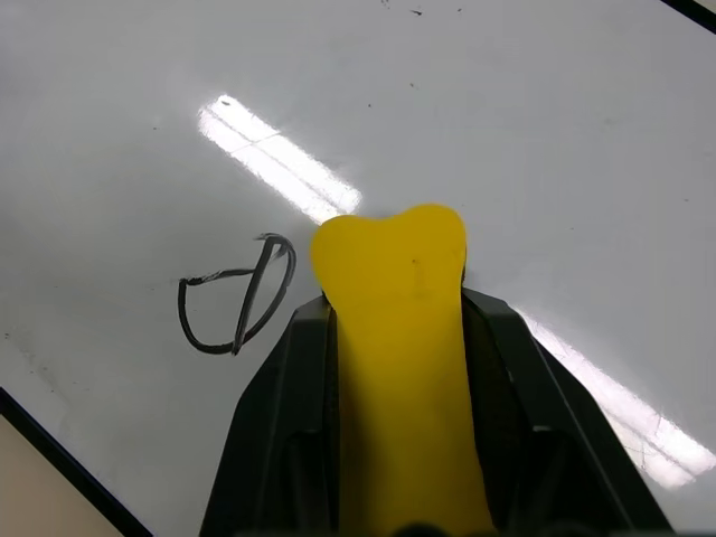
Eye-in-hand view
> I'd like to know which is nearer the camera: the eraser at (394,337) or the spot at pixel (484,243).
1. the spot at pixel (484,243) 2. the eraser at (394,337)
2.
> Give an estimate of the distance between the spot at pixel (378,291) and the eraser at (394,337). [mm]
10 mm.
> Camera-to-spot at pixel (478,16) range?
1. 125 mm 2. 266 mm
1.
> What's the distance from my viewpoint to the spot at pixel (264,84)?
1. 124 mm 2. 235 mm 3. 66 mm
1.
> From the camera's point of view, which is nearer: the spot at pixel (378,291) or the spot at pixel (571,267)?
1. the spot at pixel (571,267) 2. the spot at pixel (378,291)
2.
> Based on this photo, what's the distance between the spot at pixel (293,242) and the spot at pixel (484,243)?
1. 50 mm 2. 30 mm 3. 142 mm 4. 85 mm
1.
